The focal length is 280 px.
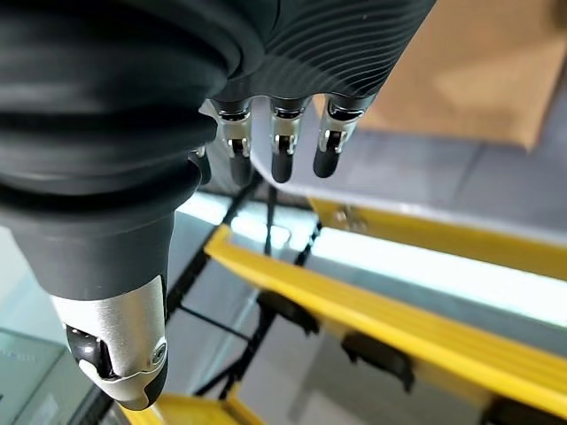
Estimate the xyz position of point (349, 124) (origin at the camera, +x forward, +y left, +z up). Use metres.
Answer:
(0.139, -0.039, 0.050)

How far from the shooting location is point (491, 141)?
311 millimetres

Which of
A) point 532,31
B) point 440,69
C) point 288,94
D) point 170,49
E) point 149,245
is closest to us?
point 170,49

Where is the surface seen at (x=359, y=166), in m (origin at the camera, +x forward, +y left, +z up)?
(0.391, -0.125, 0.084)

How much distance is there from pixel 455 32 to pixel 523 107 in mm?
96

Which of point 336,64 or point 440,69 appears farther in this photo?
point 440,69

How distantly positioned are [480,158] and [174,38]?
0.377 meters

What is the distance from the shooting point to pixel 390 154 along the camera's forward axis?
0.373m

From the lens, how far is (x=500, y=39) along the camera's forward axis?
22.9cm

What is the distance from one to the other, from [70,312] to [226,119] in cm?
11.2

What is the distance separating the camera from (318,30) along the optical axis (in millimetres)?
69

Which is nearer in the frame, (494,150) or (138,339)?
(138,339)

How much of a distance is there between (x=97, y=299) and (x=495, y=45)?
1.095 ft

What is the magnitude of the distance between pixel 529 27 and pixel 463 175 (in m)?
0.148

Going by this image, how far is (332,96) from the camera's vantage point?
0.107 meters

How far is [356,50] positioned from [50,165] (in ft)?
0.258

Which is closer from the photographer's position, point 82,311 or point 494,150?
point 82,311

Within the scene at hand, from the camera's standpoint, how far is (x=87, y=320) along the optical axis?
7.7cm

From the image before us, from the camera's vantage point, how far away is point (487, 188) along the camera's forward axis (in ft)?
1.008

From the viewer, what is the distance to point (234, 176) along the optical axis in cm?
18.9

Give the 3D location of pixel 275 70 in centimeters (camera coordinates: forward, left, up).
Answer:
(8.2, -0.2, 4.6)

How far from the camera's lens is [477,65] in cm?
25.7

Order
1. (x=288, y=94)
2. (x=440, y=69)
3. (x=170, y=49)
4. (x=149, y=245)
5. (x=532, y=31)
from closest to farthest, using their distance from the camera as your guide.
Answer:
1. (x=170, y=49)
2. (x=149, y=245)
3. (x=288, y=94)
4. (x=532, y=31)
5. (x=440, y=69)
